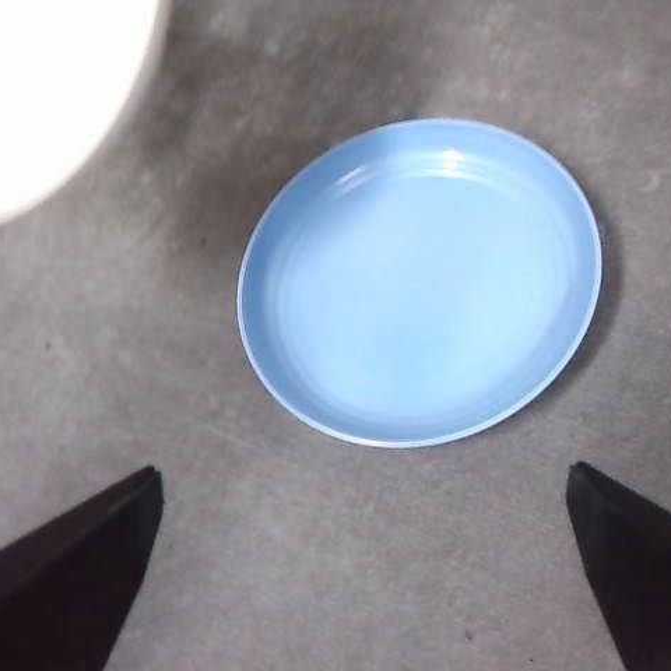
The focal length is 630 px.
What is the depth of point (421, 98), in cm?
42.4
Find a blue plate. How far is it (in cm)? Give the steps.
Location: (421, 280)
Edge pixels: (252, 367), (586, 200)
Span in the image = √((586 - 252)² + (367 - 200)²) = 373 px
Physical span ≈ 19.9 cm
Depth = focal length · physical span / span in the image = 630 · 19.9 / 373 = 33.6 cm
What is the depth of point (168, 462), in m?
0.360
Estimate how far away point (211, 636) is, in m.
0.315
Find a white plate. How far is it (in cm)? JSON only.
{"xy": [20, 97], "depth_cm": 30.6}
